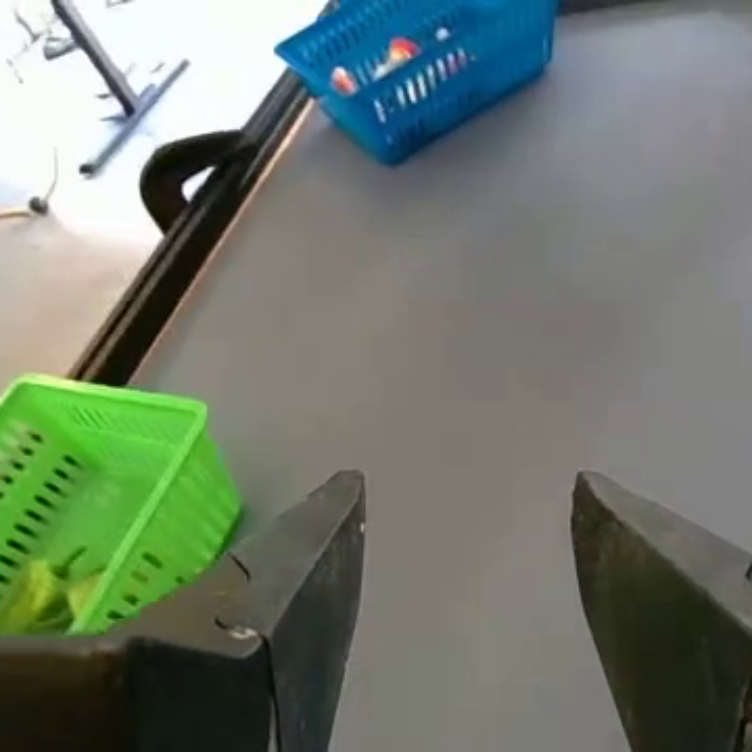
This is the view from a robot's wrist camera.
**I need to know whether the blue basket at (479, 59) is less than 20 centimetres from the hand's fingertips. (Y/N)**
N

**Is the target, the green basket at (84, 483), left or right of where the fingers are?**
left

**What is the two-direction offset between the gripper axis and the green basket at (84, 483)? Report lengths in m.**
0.165 metres left and 0.097 metres down

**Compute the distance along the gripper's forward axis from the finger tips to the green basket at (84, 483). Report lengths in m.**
about 0.184 metres

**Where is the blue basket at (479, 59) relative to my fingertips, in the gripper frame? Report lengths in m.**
0.026 metres right, 0.098 metres up and 0.331 metres forward

